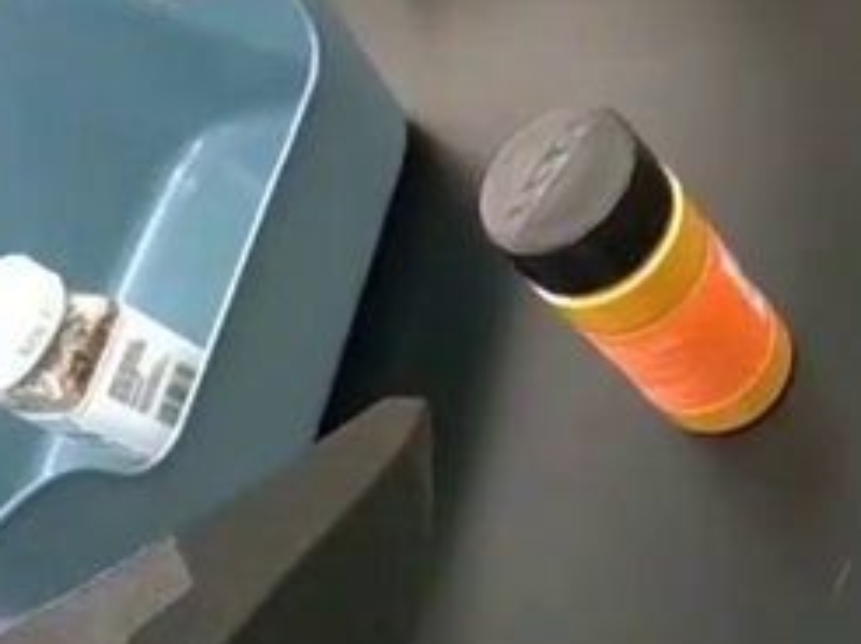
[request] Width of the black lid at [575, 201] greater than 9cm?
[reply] No.
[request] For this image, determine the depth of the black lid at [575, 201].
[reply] Roughly 27.3cm.
